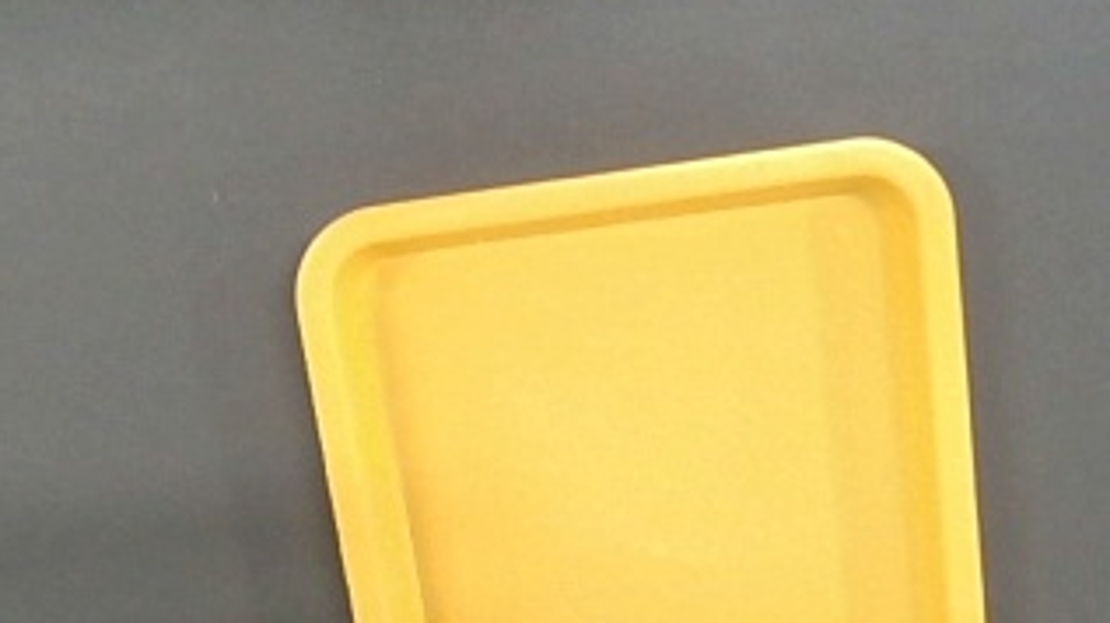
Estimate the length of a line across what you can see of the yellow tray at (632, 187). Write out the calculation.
Actual size ≈ 26.7 cm
Edges: (349, 591), (976, 503)
Size in the image = √((976 - 349)² + (591 - 503)²) = 633 px
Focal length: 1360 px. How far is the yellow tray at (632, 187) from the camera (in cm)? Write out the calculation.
Distance from the camera = focal length · actual size / size in the image = 1360 · 26.7 / 633 = 57.4 cm
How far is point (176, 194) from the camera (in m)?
0.573
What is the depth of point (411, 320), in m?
0.579
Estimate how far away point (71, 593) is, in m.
0.614
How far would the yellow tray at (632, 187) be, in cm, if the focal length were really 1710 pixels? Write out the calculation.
Distance from the camera = focal length · actual size / size in the image = 1710 · 26.7 / 633 = 72.1 cm
